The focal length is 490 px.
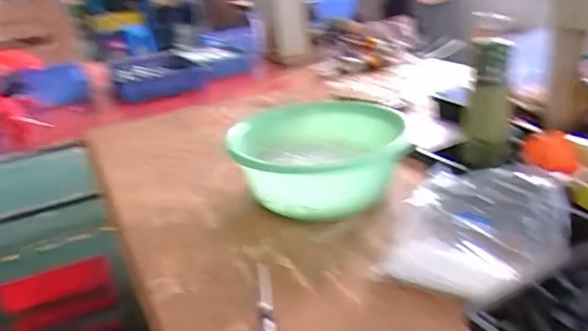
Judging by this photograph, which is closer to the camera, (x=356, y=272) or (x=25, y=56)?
(x=356, y=272)

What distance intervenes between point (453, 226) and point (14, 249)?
218.1 cm

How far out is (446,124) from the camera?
1.131 metres

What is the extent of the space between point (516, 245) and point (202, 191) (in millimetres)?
549

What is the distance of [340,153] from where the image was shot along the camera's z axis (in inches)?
36.06

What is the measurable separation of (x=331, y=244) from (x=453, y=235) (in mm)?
183

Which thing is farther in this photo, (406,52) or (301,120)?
(406,52)

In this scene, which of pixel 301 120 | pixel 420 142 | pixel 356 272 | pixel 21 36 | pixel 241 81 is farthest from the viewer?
pixel 21 36

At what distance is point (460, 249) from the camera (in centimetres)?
61.0

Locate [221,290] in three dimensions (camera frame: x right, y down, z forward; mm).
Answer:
(-92, 160, 632)

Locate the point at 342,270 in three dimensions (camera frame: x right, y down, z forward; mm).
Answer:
(66, 142, 660)

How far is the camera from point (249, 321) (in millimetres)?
569

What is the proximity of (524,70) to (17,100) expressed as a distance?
1.297 metres

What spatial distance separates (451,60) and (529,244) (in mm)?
1202

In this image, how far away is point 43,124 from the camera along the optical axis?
126.9cm

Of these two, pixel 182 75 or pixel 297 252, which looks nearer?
pixel 297 252

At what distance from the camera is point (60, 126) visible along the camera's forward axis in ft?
4.247

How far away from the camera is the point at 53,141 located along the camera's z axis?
122.8 cm

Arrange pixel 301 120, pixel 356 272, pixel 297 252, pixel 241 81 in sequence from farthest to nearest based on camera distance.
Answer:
pixel 241 81 → pixel 301 120 → pixel 297 252 → pixel 356 272

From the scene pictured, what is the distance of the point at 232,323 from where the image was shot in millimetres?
573

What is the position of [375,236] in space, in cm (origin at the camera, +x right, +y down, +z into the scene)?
(12.0, 10.4, 70.8)

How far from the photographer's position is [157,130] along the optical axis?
1248 millimetres

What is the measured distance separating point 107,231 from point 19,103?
94.4cm
